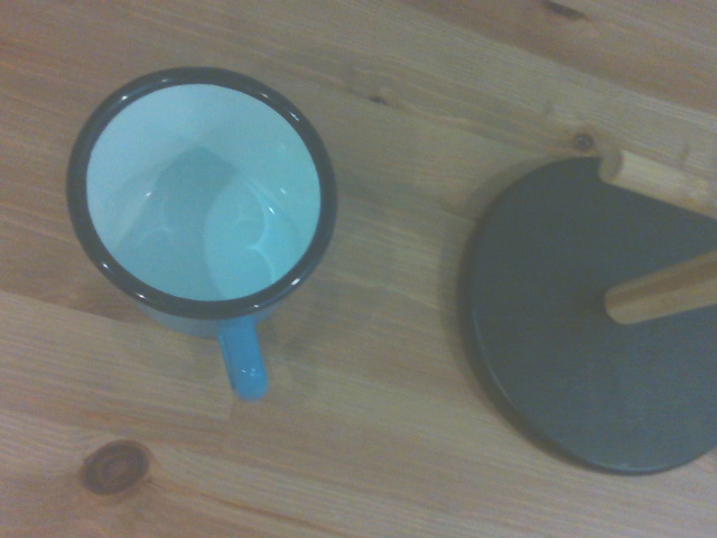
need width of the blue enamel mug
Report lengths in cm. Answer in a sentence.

It measures about 9.2 centimetres.

